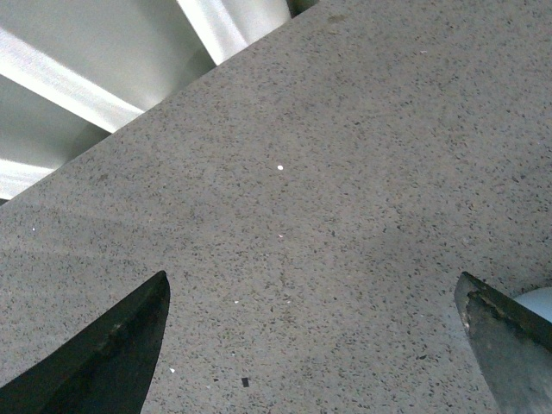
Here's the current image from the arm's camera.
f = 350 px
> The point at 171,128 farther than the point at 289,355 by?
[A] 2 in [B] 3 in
B
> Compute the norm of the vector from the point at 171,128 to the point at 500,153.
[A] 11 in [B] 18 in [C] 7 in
A
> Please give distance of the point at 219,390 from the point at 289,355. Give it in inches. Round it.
3 in
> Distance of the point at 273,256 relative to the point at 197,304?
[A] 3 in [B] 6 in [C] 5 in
A
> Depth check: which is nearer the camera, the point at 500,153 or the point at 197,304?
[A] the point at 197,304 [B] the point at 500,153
B
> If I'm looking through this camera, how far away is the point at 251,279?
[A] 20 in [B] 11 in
B
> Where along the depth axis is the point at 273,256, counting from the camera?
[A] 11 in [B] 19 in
A
